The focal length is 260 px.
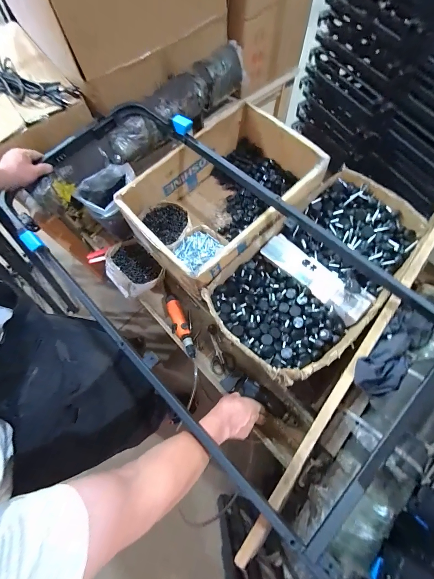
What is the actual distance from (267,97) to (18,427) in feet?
4.932

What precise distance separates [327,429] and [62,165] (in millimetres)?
953

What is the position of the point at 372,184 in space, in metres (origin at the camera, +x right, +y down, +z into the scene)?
(0.435, -0.293, 0.726)

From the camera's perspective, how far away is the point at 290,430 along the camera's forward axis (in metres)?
0.695

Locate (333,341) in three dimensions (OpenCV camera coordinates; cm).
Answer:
(28.5, 12.6, 63.5)

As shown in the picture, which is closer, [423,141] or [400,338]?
[400,338]

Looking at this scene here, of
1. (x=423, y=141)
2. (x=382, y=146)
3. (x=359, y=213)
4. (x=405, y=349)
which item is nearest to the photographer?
(x=405, y=349)

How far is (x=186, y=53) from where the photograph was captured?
0.826 meters

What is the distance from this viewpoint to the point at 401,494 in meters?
0.436

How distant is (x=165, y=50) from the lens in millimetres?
818

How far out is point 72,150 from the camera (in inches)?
29.74

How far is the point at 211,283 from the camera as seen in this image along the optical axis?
63.9 cm

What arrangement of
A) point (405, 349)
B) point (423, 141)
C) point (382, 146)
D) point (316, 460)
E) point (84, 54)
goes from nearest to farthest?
point (405, 349) → point (316, 460) → point (84, 54) → point (423, 141) → point (382, 146)

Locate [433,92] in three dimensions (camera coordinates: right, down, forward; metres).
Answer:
(0.803, -0.729, 0.963)

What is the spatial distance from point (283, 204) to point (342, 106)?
1128 mm

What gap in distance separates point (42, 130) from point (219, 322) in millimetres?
740

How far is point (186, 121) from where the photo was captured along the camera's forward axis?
26.83 inches

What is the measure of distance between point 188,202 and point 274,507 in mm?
827

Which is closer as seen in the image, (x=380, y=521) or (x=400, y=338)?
(x=380, y=521)

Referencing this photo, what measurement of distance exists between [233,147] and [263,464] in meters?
1.306

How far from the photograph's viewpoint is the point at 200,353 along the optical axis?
2.503 feet

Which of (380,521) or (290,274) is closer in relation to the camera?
(380,521)

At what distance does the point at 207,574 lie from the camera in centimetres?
115.6
